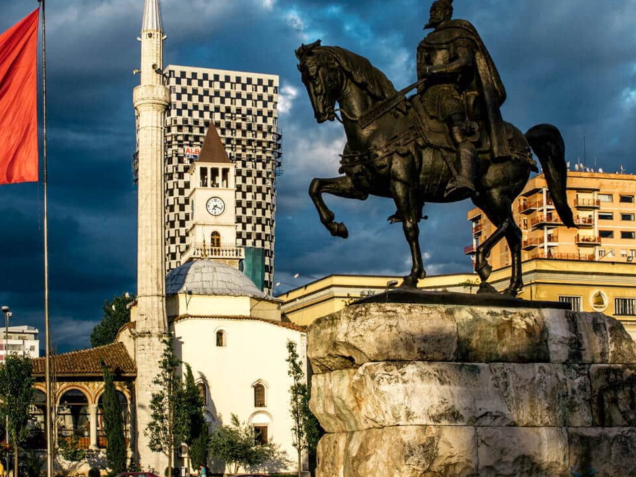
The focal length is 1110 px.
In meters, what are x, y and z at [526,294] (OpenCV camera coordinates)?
(12.76, 3.41, 69.01)

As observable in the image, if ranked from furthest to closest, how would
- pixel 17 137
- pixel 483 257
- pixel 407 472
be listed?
pixel 17 137, pixel 483 257, pixel 407 472

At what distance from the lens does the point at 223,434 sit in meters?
60.3

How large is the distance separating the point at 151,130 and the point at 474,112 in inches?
2040

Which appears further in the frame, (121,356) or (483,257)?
(121,356)

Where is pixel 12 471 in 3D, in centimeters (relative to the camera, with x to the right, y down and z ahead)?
(-1410, 1077, 5099)

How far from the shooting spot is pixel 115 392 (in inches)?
2375

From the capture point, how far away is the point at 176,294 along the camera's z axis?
68.4 meters

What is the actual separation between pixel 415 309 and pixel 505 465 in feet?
5.99

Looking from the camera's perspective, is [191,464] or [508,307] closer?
[508,307]

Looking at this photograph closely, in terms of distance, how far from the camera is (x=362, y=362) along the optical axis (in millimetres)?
11803

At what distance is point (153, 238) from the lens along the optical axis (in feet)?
207

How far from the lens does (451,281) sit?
7513cm

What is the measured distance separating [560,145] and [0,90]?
9.99 metres

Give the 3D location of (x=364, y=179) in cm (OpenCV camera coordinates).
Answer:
(56, -71, 1340)

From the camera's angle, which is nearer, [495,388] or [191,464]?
[495,388]

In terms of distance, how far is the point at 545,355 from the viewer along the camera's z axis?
12246 millimetres

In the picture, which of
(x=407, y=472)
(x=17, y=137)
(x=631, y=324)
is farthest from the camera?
(x=631, y=324)

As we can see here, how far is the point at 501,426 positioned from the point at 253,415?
54.7 meters

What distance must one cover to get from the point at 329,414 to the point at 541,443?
90.5 inches

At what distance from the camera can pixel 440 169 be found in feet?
43.7

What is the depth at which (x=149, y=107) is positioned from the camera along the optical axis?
2522 inches

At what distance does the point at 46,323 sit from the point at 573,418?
14.4 meters
